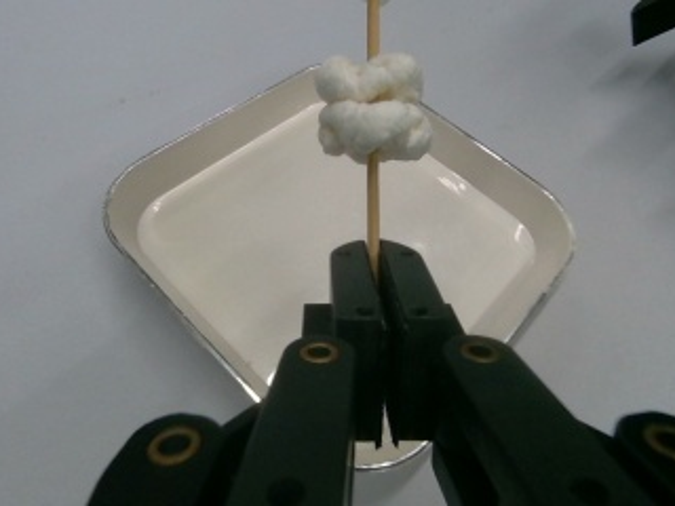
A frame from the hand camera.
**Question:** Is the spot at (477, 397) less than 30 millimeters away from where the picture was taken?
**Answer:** Nope.

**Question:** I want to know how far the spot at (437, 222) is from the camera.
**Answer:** 207 millimeters from the camera.

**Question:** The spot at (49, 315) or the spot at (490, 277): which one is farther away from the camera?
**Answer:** The spot at (490, 277), by depth.

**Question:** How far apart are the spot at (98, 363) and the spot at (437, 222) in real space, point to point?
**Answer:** Best guess: 147 millimeters.

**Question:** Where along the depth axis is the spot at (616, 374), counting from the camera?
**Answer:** Close to 182 millimeters.

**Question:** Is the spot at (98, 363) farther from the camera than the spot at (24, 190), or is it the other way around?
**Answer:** the spot at (24, 190)

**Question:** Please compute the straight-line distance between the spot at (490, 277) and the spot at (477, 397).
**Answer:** Looks like 146 millimeters.

